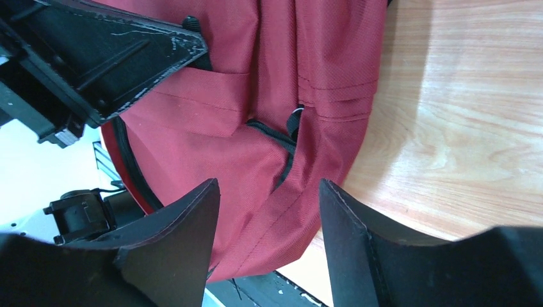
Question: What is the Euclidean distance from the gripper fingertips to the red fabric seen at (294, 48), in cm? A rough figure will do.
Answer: 9

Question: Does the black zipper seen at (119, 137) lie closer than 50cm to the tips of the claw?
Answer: yes

